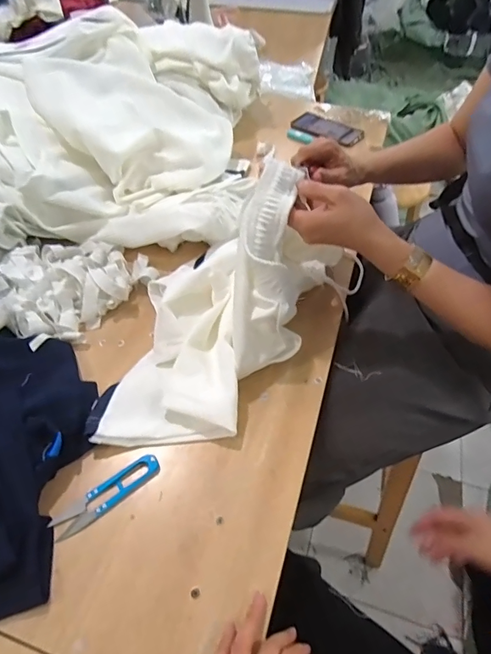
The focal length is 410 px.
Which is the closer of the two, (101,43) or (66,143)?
(66,143)

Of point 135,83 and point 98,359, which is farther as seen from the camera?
point 135,83

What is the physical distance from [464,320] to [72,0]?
168.0 centimetres

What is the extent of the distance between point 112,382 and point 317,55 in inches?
60.50

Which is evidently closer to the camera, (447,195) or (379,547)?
(447,195)

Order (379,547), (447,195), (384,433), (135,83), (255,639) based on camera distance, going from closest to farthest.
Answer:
(255,639)
(384,433)
(447,195)
(135,83)
(379,547)

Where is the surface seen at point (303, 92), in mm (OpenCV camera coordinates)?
(166, -672, 1175)

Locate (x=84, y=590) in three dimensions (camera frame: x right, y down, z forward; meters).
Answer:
(-0.150, 0.246, 0.383)

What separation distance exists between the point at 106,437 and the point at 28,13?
1.52 metres

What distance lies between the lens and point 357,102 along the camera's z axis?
2.15 metres

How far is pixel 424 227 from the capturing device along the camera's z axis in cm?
60.9

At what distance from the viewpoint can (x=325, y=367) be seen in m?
0.55

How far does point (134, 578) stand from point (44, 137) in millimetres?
716

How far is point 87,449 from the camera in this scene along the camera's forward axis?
45.7cm

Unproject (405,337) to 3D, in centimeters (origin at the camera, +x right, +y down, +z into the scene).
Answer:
(21.1, 1.3, 54.3)

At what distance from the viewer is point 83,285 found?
0.58 metres

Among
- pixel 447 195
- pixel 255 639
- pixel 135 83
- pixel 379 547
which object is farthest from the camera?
pixel 379 547

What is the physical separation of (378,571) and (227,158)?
109.4cm

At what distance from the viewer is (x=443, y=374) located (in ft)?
1.71

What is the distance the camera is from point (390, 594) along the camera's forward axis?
105.7 cm

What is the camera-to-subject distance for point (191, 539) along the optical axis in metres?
0.42

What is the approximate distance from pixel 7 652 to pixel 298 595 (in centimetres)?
27.6

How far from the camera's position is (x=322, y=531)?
3.781ft
